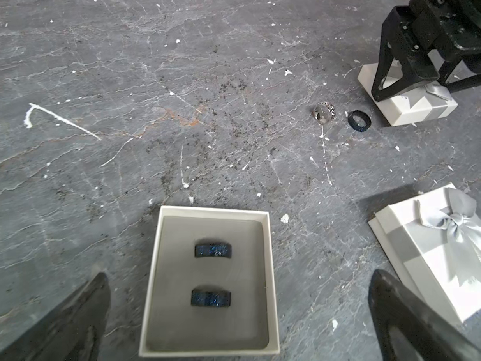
Which way must you shift to be aligned with the open box seen at <155, 283>: left or right?
A: right
B: left
-> B
would 3cm of forward travel leave the gripper short of the open box seen at <155, 283>
A: Yes
B: No
-> A
How far forward must the end effector still travel before its fingertips draw even with the lid seen at <409, 112>?
A: 18cm
B: 40cm
C: 8cm
D: 4cm
-> A
Q: lateral offset of the lid seen at <409, 112> from the end effector's fingertips.
A: left by 17cm
B: right by 17cm
-> B
